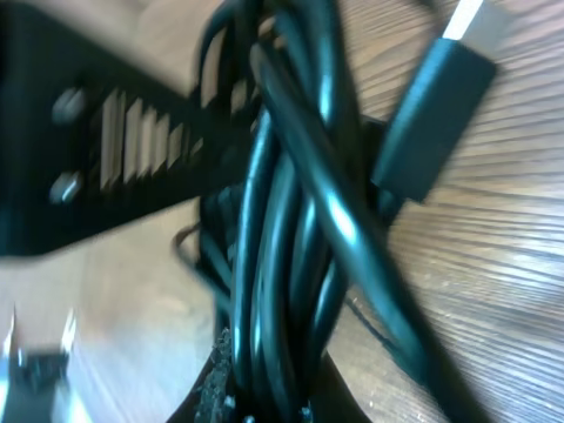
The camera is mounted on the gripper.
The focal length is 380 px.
How far back from the lens is the spot at (167, 403)?
A. 47.5 cm
B. 70.2 cm
A.
Which object lies further away from the lens, the spot at (503, 261) or the spot at (276, 380)?
A. the spot at (276, 380)
B. the spot at (503, 261)
B.
what depth is the spot at (512, 49) at
A. 58.2 cm
B. 37.1 cm
C. 23.6 cm
D. 91.4 cm
C.
Which one is more in the foreground, the spot at (143, 35) or the spot at (350, 336)?
A. the spot at (143, 35)
B. the spot at (350, 336)
B.
What's the depth to the spot at (160, 108)?
A. 49.1 cm
B. 5.5 cm
C. 11.4 cm
D. 23.7 cm
C.
